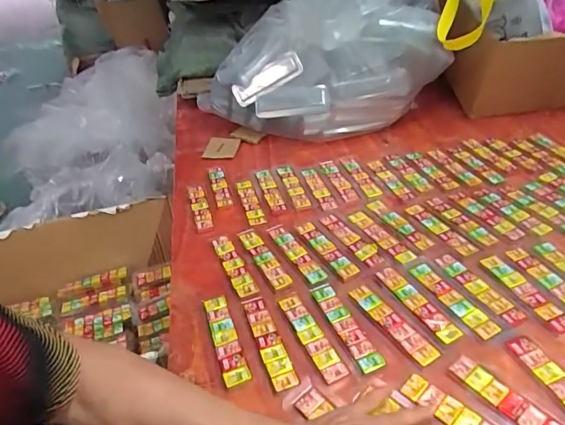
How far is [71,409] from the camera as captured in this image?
0.341m

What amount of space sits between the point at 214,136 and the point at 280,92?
6.69 inches

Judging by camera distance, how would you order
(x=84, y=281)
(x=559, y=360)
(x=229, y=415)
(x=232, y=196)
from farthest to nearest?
1. (x=84, y=281)
2. (x=232, y=196)
3. (x=559, y=360)
4. (x=229, y=415)

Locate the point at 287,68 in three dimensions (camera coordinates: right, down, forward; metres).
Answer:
(0.009, -0.273, 0.800)

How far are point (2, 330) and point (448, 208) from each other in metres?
0.555

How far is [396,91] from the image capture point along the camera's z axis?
77.1 cm

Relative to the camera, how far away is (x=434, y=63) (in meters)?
0.759

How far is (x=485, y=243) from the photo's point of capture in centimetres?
56.1

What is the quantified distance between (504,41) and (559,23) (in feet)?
0.613

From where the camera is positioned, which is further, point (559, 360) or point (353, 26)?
point (353, 26)

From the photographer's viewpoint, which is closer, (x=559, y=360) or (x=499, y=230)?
(x=559, y=360)

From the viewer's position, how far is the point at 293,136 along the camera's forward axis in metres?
0.826

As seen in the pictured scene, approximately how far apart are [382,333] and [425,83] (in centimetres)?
53.2

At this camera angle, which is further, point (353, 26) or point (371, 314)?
point (353, 26)

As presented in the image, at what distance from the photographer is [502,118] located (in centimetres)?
85.4

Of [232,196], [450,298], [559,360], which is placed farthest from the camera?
[232,196]

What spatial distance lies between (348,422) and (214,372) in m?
0.156

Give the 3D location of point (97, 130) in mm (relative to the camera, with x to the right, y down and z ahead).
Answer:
(-702, -310, 1591)

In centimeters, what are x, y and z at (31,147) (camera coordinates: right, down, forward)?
(-100.5, -25.8, 168.0)

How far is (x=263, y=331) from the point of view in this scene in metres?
0.466

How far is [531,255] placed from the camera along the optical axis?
1.745 ft

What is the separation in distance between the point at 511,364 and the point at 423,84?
1.791ft

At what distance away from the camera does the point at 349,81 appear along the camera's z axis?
2.517 ft
